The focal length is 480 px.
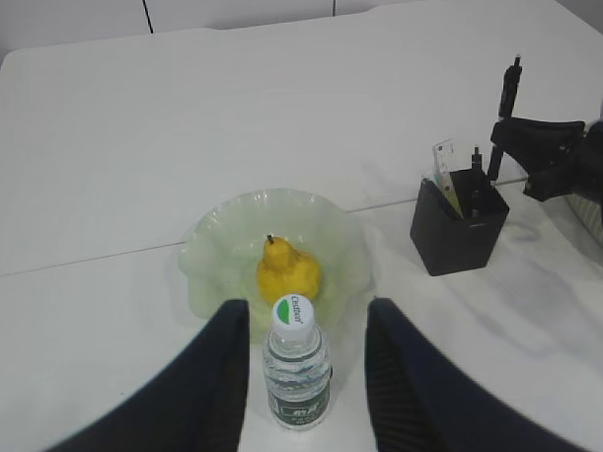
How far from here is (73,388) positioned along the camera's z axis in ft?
1.678

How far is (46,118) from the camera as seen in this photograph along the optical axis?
83.0 cm

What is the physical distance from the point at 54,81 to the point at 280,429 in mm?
774

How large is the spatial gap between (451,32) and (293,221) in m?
0.632

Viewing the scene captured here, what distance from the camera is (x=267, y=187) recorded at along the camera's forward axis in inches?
27.88

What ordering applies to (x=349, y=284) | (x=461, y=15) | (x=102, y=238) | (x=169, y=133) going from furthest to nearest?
(x=461, y=15)
(x=169, y=133)
(x=102, y=238)
(x=349, y=284)

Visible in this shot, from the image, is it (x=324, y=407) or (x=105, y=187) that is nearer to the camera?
(x=324, y=407)

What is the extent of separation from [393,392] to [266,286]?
447mm

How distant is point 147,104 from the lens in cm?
85.5

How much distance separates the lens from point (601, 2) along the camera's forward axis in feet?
3.933

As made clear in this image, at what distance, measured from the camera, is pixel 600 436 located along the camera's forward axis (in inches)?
18.43

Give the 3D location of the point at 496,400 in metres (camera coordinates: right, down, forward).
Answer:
(0.030, 0.027, 0.077)

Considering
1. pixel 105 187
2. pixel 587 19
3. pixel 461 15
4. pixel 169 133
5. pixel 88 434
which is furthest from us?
pixel 587 19

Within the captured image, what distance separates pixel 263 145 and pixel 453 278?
358mm

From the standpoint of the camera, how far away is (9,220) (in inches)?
26.52

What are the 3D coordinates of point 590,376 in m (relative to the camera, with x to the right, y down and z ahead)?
(0.295, 0.153, 0.508)

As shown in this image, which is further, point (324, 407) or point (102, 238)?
point (102, 238)

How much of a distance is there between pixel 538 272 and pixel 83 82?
82.8cm

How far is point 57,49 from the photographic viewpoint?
985 millimetres

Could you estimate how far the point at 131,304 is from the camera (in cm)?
57.8

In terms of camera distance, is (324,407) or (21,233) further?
(21,233)

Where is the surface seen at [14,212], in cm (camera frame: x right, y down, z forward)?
(-40.2, -1.9, 68.4)

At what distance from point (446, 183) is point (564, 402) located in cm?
25.3
